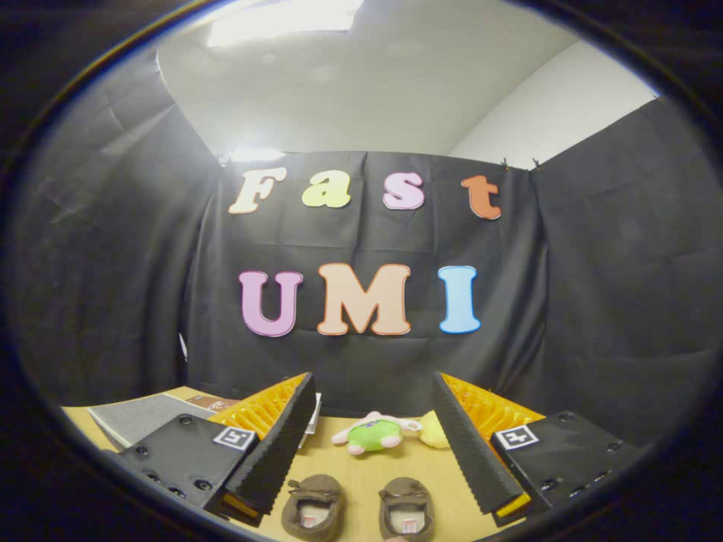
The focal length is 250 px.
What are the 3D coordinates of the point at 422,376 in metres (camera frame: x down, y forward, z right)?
(0.489, 0.897, 0.243)

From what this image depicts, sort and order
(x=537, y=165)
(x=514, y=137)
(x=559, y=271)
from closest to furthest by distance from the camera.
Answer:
(x=559, y=271) → (x=537, y=165) → (x=514, y=137)

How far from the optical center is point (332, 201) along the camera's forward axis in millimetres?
1176

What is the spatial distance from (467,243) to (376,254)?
42.8cm

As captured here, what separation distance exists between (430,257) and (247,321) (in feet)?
2.894

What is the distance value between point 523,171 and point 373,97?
66.71 inches

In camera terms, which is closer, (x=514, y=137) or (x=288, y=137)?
(x=514, y=137)

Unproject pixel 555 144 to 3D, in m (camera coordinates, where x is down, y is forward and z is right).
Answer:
(-0.970, 1.011, 1.215)

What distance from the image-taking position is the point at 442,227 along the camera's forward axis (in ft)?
3.616

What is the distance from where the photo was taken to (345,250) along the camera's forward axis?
1.086 meters

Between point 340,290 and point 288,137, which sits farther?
point 288,137

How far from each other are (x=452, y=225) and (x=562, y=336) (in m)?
0.794

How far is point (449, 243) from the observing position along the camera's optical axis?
107.6cm

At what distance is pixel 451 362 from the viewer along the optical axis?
0.894 meters

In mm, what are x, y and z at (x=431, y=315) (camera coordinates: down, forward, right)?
(212, 976, 286)

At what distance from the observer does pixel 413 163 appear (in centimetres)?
124.8

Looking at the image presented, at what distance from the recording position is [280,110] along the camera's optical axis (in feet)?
6.069

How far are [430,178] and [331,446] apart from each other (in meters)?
1.394

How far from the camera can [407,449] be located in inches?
18.83

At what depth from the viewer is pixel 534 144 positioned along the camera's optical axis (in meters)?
1.227

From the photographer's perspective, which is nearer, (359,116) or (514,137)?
(514,137)

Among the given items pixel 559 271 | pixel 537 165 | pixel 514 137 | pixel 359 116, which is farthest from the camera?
pixel 359 116

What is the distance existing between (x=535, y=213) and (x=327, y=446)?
4.793ft
